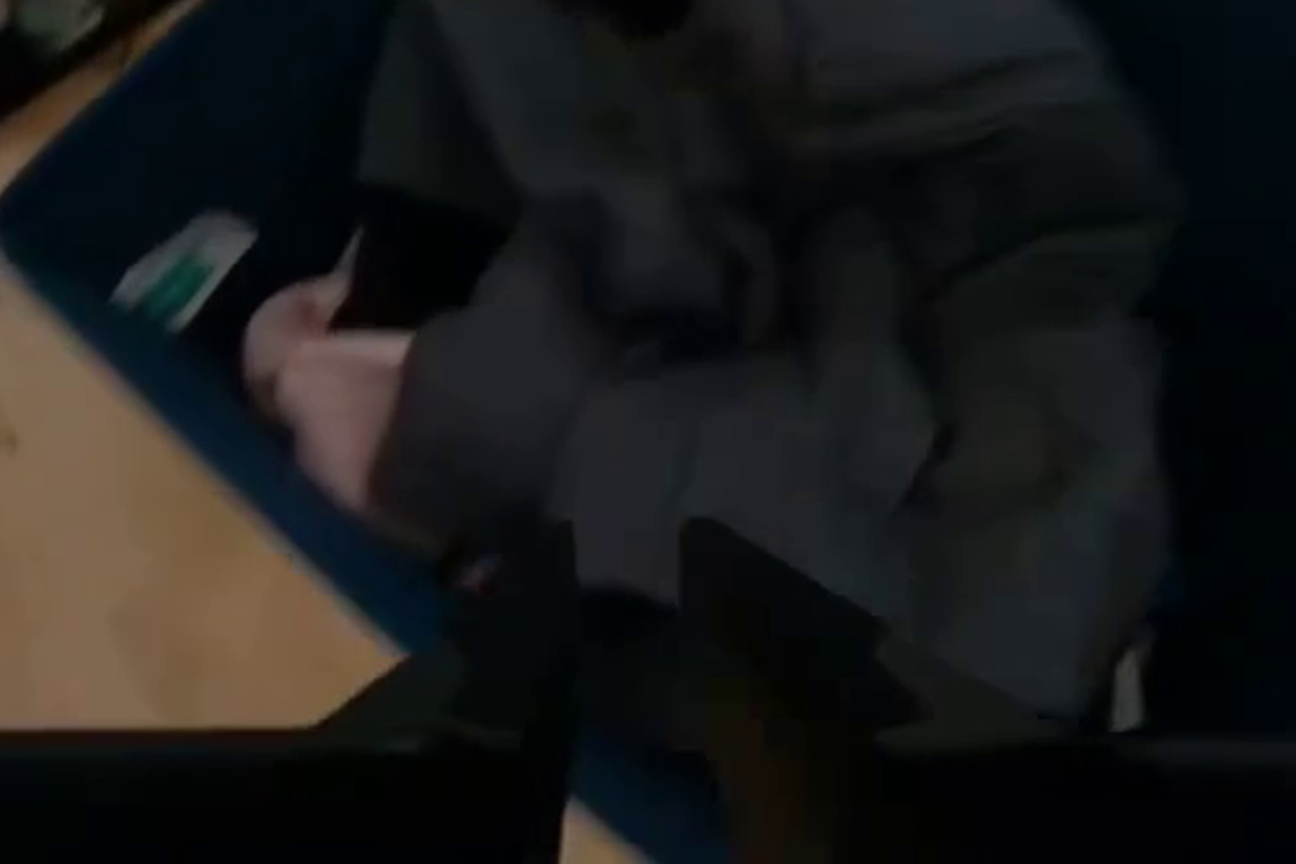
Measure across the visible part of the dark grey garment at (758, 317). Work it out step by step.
Real size ≈ 20.8 cm
Opposite edges: (460, 310), (1138, 326)
Size in pixels = sqrt((1138 - 460)^2 + (326 - 310)^2) = 678 px
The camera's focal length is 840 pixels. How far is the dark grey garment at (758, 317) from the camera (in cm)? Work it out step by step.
Distance = focal length * real size / size in pixels = 840 * 20.8 / 678 = 25.8 cm
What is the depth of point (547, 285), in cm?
25.9
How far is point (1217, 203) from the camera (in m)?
0.275
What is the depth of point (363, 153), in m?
0.310
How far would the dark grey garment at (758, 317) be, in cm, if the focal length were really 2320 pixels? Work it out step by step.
Distance = focal length * real size / size in pixels = 2320 * 20.8 / 678 = 71.2 cm
